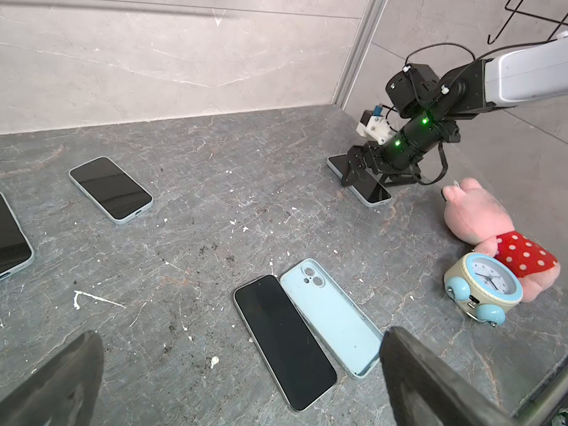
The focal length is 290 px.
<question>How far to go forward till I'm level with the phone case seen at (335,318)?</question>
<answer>It's 21.6 cm.</answer>
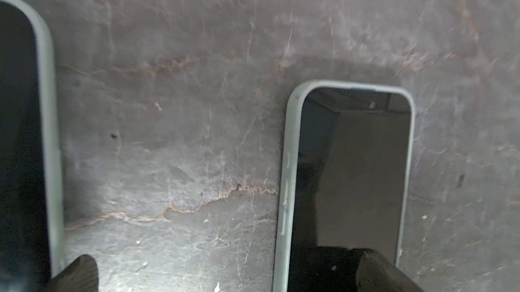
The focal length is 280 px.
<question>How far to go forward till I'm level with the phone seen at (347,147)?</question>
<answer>It's 5.5 cm.</answer>
